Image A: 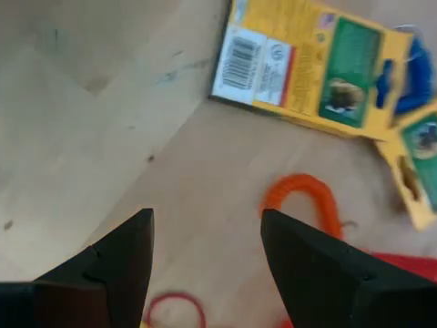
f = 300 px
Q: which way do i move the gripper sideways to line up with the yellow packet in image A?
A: right
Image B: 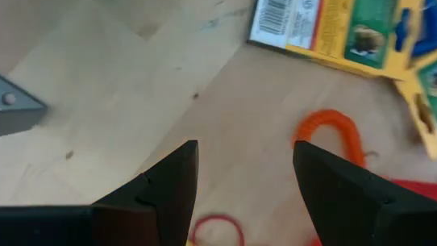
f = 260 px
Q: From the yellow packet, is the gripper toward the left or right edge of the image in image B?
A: left
